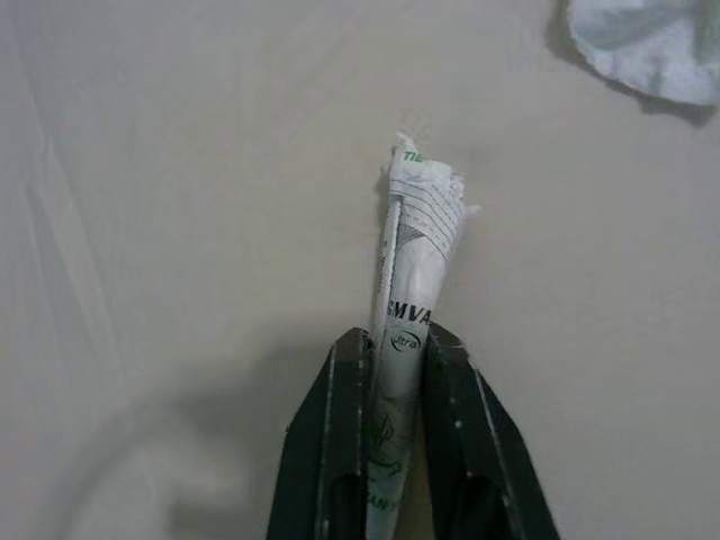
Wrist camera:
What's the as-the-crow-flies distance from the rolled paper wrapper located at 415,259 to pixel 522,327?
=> 0.03 meters
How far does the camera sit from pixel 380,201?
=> 0.12 meters
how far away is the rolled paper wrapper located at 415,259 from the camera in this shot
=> 0.10 meters
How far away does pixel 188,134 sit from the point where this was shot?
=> 0.16 meters
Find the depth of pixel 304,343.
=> 0.12 meters
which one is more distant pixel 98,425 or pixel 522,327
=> pixel 98,425
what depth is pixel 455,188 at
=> 0.11 meters
